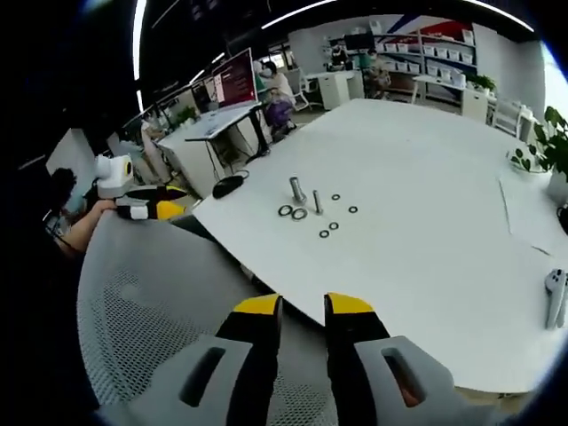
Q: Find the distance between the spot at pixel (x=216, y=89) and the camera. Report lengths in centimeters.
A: I'd say 73.9 centimeters.
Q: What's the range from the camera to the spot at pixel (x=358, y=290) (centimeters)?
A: 26.1 centimeters from the camera.
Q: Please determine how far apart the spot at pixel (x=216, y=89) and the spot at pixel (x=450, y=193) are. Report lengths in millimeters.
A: Somewhere around 1047 millimeters.
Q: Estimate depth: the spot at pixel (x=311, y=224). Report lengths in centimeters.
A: Around 38.1 centimeters.
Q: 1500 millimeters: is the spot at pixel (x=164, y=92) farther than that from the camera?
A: Yes
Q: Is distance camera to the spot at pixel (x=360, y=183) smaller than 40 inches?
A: Yes
